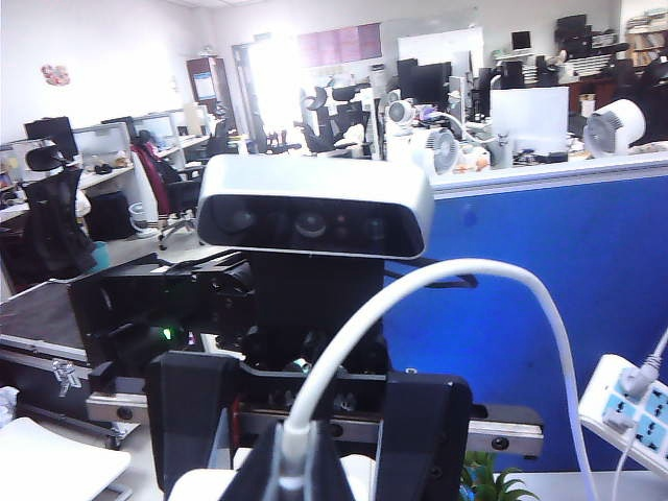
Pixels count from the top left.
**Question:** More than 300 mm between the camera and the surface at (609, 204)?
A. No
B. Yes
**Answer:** B

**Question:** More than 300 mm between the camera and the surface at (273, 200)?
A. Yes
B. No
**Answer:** B

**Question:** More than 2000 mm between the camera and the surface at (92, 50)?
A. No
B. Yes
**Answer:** B

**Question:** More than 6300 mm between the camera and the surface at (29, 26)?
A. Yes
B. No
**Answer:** B

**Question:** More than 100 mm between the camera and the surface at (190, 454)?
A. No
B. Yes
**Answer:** B

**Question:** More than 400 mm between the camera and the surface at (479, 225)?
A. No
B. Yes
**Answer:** B

